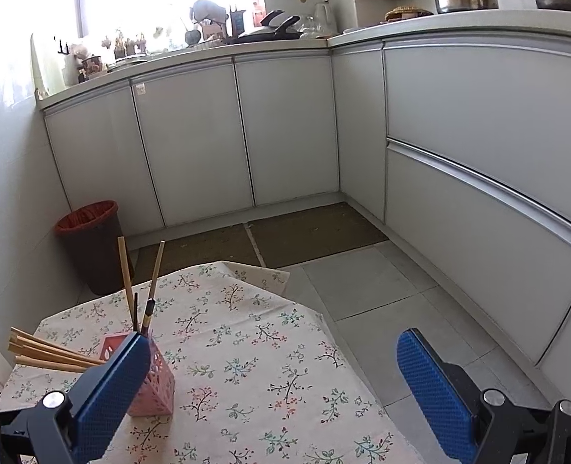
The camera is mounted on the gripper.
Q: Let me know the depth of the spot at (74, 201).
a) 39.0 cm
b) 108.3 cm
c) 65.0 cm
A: b
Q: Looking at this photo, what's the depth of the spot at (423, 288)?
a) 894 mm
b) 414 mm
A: a
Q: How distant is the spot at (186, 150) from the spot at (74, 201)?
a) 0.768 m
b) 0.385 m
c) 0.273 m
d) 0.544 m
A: d
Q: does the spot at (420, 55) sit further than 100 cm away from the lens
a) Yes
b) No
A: b
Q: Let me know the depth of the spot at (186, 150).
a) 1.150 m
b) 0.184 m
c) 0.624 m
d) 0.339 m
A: a
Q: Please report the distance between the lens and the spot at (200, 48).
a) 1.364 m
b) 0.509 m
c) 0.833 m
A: a
